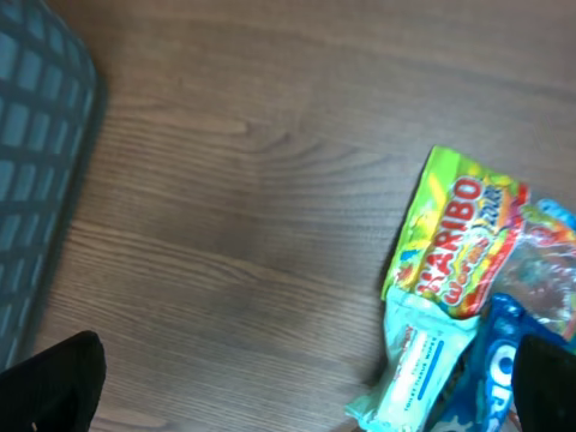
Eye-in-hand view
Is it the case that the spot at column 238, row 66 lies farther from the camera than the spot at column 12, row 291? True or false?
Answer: true
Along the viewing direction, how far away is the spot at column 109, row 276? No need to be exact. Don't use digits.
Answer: three hundred seventy millimetres
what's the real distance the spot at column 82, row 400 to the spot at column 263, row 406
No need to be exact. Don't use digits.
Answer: three hundred two millimetres
